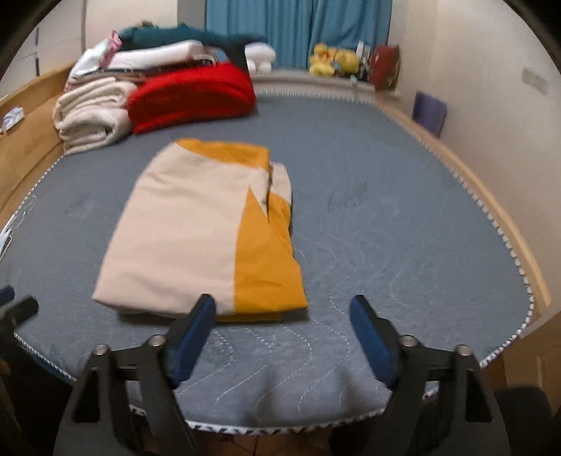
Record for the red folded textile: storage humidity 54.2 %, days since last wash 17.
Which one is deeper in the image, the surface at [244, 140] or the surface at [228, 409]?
surface at [244, 140]
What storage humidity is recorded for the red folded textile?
54.2 %
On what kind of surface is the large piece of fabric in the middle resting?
A dark grey-blue cloth covering
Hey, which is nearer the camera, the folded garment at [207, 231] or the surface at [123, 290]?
surface at [123, 290]
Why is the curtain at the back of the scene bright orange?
The curtain at the back is blue, not bright orange.
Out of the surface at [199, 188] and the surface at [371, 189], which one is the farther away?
surface at [371, 189]
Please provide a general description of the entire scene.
A large piece of pale and mustard-yellow fabric lies on a broad surface covered with a dark grey-blue cloth with a light trim. Folded textiles, including a red one, are piled at the far left, and a blue curtain hangs behind. Dark gripper parts extend into the view from the bottom edge.
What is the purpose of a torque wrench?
A torque wrench is used to tighten a fastener to a specified torque.
